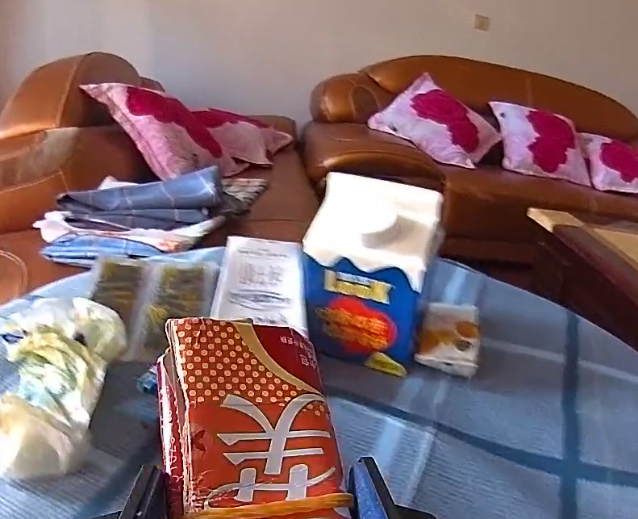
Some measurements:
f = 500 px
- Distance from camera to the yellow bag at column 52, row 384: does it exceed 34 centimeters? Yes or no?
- No.
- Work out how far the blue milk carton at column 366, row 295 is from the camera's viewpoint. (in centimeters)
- ~29.0 centimeters.
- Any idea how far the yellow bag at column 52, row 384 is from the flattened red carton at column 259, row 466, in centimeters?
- ~16.4 centimeters.
